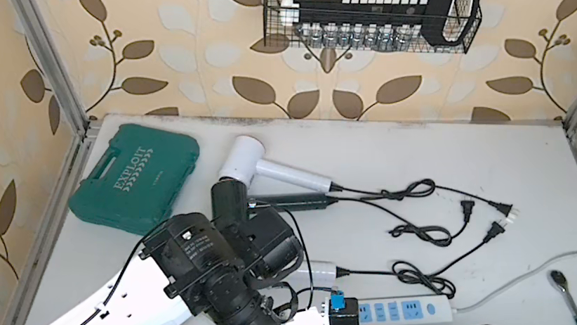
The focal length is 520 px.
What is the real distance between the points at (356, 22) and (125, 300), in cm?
61.5
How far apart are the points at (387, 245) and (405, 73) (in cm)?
39.5
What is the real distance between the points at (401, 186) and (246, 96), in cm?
41.4
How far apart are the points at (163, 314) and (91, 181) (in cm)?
70.7
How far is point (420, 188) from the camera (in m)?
1.10
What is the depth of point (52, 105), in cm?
116.2
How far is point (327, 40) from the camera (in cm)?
89.6
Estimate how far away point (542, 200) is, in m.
1.08
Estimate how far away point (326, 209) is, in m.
1.06
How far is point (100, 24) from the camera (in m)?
1.07
